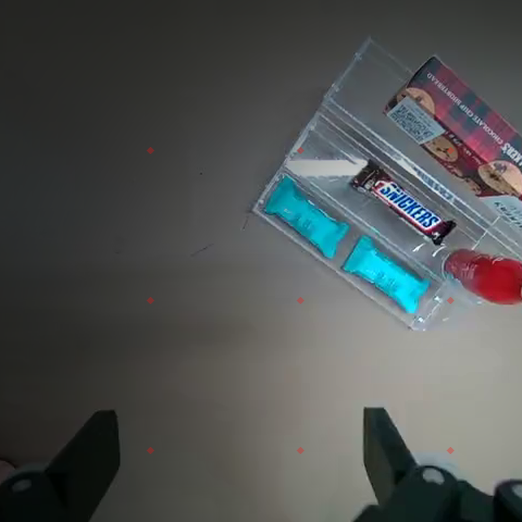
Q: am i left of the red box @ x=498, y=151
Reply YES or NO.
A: YES
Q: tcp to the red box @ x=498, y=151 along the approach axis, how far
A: about 24.7 cm
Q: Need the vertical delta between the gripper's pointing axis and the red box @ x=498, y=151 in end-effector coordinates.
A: 13.0 cm up
